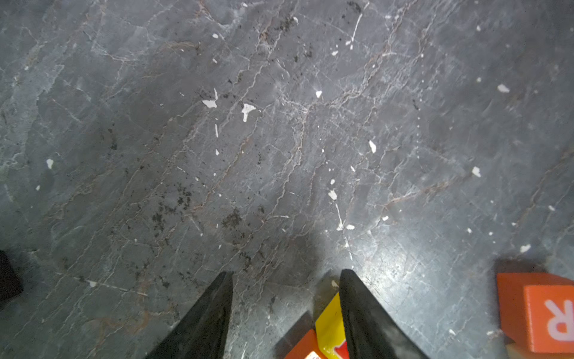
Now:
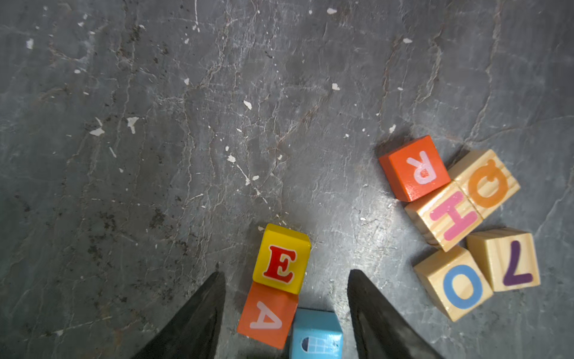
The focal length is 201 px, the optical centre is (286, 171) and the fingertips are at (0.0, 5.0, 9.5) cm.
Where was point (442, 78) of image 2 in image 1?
out of view
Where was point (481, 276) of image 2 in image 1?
out of view
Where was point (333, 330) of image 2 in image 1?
out of view
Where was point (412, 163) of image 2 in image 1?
[550, 308]
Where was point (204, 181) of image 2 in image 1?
[295, 204]
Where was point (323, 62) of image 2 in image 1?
[473, 139]
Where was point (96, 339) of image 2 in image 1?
[123, 310]
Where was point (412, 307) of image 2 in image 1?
out of view
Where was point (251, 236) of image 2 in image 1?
[320, 287]
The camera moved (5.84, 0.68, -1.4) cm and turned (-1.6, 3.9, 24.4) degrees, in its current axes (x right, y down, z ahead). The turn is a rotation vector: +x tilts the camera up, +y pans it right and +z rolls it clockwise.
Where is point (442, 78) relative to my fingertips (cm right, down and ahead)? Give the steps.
Same point in image 1: out of view, so can't triangulate
Estimated depth ≈ 13.7 cm
Right of the camera ≈ 10.7 cm
Down from the camera ≈ -6.0 cm
From the fingertips = (right, down, depth) - fingertips = (10.7, -6.0, 13.7) - (0.0, 5.0, 9.5) = (10.7, -11.0, 4.2) cm
Between the fingers? no
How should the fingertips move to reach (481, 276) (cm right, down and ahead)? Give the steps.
Same point in image 1: out of view, so can't triangulate
Estimated depth ≈ 11.9 cm
Right of the camera ≈ 11.6 cm
Down from the camera ≈ 5.9 cm
From the fingertips = (right, down, depth) - fingertips = (11.6, 5.9, 11.9) - (0.0, 5.0, 9.5) = (11.6, 0.9, 2.4) cm
Between the fingers? no
